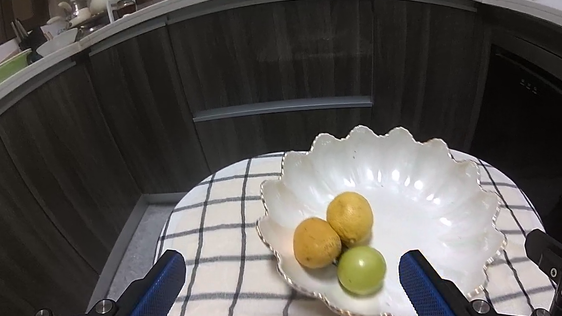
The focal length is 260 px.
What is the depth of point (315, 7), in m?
0.592
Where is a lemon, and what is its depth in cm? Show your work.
Pixel: (317, 246)
Endpoints: (297, 260), (332, 228)
Size in pixels = √((332 - 297)² + (260 - 228)²) = 47 px
Actual size ≈ 4.7 cm
Distance from the camera = focal length × actual size / size in pixels = 260 × 4.7 / 47 = 26.0 cm
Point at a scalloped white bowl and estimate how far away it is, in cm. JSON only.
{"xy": [430, 204], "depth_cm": 32.5}
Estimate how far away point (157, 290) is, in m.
0.077
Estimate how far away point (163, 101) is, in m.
0.770
